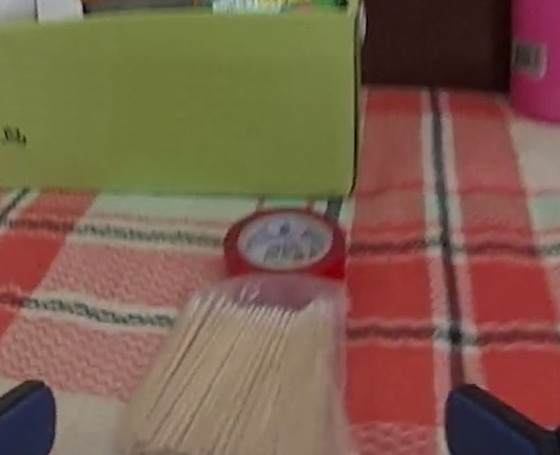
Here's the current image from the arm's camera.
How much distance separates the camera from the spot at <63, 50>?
The depth is 265mm.
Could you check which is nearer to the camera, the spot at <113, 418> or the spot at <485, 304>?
It's the spot at <113, 418>.
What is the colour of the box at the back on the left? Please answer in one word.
Green
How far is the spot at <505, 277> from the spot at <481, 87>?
214mm or so.
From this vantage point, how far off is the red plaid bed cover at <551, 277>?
Looks like 244mm.
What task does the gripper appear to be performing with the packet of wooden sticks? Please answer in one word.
Grasping
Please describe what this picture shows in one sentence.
A clear plastic packet of thin wooden sticks and a roll of red tape lie on a plaid cloth in front of a green box, with part of a bright pink object at the upper right and two dark gripper tips at the lower corners.
